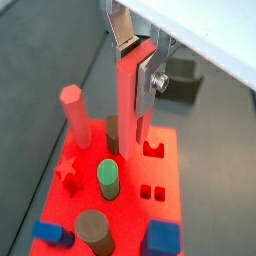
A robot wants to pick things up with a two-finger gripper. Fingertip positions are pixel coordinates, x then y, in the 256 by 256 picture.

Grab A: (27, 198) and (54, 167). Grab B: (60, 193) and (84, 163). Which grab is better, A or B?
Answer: B

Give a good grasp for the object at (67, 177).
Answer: [[57, 191], [85, 164]]

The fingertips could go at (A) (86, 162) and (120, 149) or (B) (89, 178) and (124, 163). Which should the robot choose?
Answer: B

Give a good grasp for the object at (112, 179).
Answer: [[94, 187], [125, 176]]

